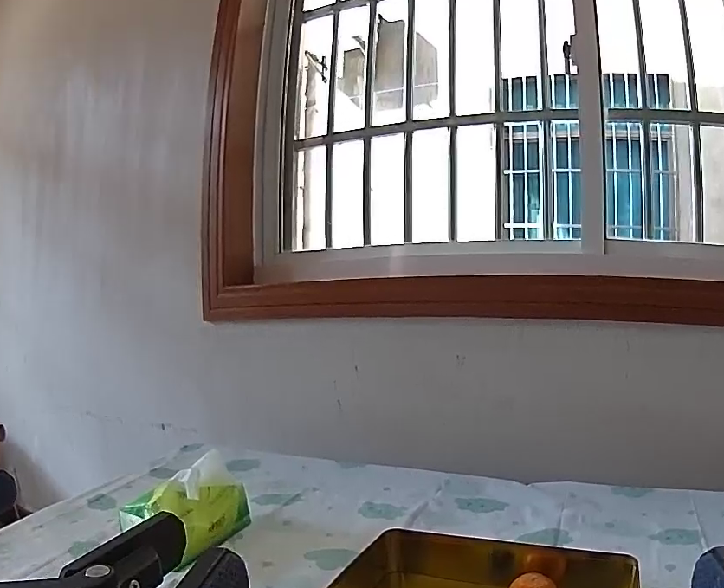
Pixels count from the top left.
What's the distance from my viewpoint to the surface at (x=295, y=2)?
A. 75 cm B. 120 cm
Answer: B
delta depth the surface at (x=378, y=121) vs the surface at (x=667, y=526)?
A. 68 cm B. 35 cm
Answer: A
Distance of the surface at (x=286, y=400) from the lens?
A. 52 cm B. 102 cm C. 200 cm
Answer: B
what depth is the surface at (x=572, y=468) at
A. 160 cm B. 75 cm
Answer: B
